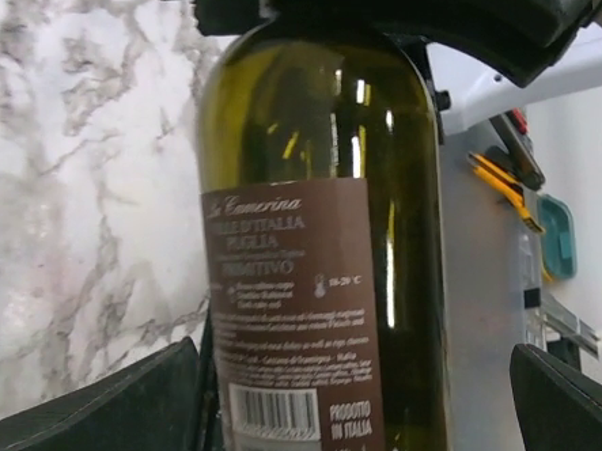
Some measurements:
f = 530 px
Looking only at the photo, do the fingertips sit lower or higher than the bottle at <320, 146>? lower
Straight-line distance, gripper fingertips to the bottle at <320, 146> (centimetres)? approx 5.7 cm
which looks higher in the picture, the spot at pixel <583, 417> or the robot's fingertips the robot's fingertips
